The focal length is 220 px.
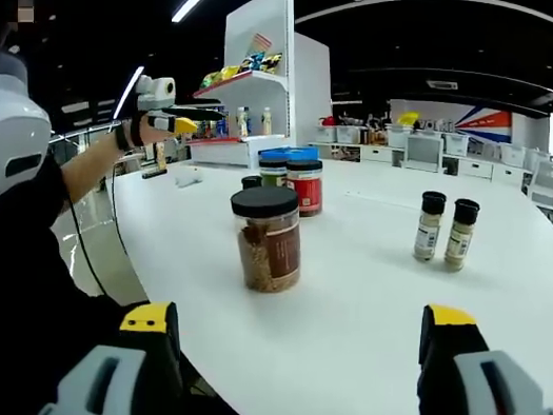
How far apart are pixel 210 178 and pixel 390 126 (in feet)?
6.724

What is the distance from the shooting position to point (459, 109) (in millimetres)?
4947

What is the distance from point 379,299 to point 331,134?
110.88 inches

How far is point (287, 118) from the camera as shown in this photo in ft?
4.313

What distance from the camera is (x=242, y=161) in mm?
1203

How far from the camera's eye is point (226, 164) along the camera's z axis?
136.3 centimetres

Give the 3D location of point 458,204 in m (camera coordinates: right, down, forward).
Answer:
(0.254, -0.002, 0.236)

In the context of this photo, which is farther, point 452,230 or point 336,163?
point 336,163

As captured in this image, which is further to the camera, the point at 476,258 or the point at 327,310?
the point at 476,258

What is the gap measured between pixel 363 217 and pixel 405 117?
2187 mm

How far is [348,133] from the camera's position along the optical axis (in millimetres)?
2600

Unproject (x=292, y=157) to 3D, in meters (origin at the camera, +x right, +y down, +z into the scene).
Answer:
(0.074, -0.240, 1.049)

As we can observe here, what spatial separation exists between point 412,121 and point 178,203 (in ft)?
7.839

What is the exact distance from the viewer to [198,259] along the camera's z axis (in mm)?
364

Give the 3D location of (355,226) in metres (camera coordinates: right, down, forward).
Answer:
(0.164, 0.042, 0.443)

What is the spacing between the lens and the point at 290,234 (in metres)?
0.262

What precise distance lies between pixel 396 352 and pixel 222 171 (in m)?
1.139

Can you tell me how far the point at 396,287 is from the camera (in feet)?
0.839

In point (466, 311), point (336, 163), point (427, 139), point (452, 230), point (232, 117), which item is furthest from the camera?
point (427, 139)

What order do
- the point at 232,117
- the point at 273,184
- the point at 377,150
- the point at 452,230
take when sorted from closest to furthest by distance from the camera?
the point at 452,230 < the point at 273,184 < the point at 232,117 < the point at 377,150

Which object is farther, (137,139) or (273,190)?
(137,139)

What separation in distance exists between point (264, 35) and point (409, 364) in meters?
1.756

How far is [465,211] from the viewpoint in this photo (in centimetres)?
22.6
